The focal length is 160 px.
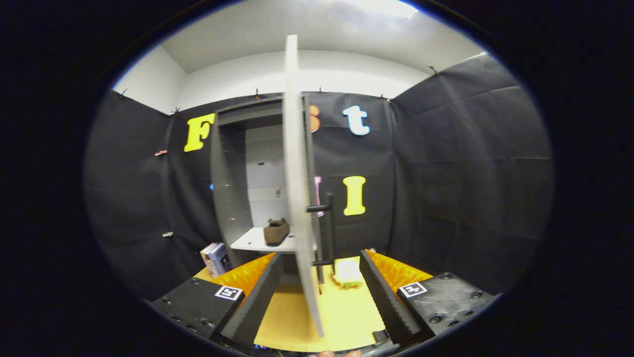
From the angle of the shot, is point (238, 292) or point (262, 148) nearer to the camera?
point (238, 292)

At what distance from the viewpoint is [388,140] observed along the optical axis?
120.6 cm

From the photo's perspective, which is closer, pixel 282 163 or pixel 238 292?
pixel 238 292

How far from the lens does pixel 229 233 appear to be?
559 millimetres

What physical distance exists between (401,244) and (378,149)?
2.999 feet

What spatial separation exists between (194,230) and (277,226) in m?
0.81

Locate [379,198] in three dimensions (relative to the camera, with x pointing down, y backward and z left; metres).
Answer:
(0.118, -1.216, -0.460)

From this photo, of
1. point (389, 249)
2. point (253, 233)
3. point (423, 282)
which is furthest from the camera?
point (389, 249)

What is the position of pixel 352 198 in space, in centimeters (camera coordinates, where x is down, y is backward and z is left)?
(11.5, -118.4, -23.6)

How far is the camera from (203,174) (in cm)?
90.0

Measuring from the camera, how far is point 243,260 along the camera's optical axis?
0.61 meters

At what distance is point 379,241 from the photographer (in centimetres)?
124.5

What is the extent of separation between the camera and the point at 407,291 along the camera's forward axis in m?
0.06

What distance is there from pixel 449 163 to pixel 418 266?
0.88 meters

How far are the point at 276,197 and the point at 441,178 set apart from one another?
981 mm

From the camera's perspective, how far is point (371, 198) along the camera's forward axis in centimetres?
120.7

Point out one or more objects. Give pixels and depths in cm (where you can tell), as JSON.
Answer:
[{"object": "shoe cabinet", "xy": [228, 178], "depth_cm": 61.5}, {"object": "cabinet door", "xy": [298, 198]}, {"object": "dark bar handle", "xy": [328, 229]}, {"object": "yellow floor", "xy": [347, 312]}]

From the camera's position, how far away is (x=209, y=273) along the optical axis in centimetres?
65.6
